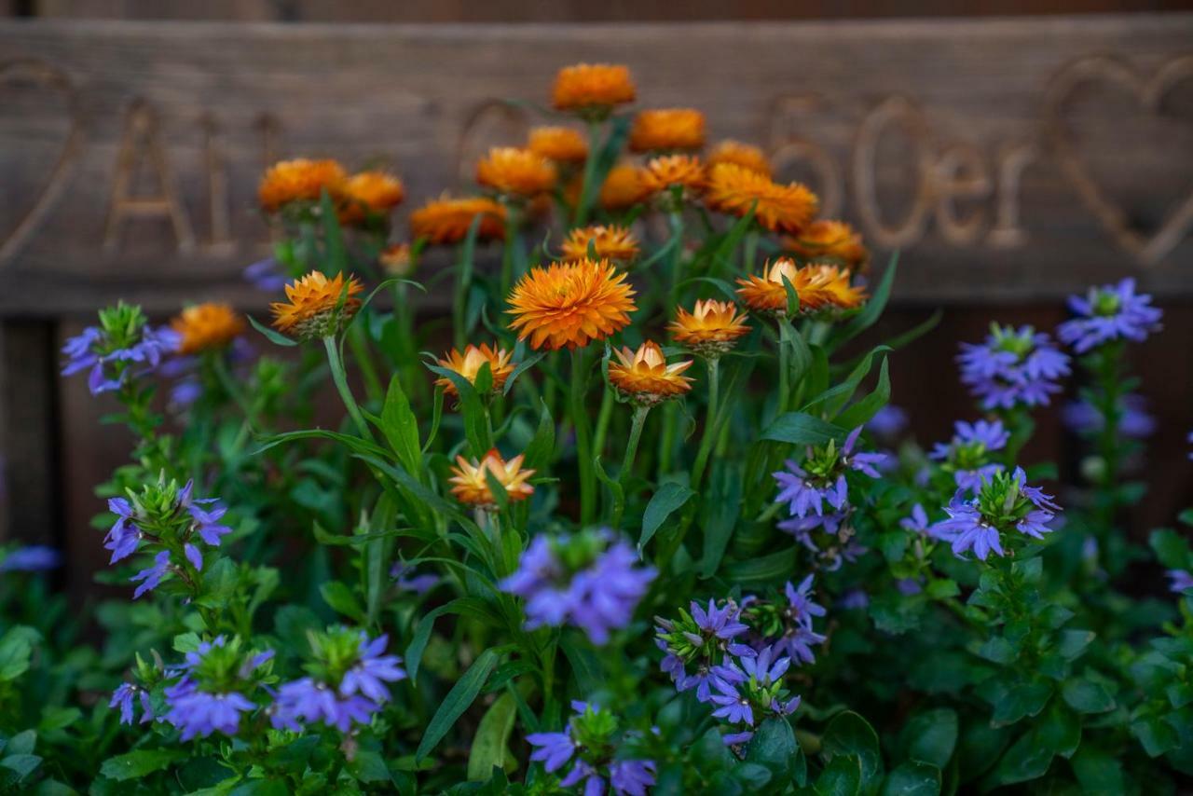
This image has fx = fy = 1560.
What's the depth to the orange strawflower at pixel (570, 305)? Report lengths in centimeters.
53.3 centimeters
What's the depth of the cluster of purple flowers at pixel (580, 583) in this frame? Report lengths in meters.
0.431 meters
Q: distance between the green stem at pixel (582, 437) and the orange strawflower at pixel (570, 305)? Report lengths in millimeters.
76 millimeters
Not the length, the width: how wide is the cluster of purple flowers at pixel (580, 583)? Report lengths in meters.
0.041 meters
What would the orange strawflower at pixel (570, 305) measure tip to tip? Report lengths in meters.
0.042 meters
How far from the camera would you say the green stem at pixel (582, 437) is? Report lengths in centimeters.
59.3 centimeters
